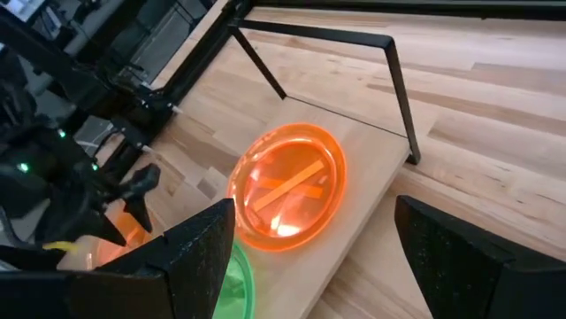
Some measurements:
Can you tell me how I should move the hand, sideways, vertically and forward or back, to get to the green plate at pixel [236, 299]? I need it in inches. Leave out the unit. Count right and up and forward as positive.
-2.7, -7.7, 5.7
how far is the orange plate at pixel [287, 178] off the gripper centerline, left or right? I need it in inches. Leave out the unit. Use signs: + is right.
-0.5
If I'm looking through this camera, how far away is the orange plate at pixel [287, 178]? I need it in inches. Leave out the unit.
13.9
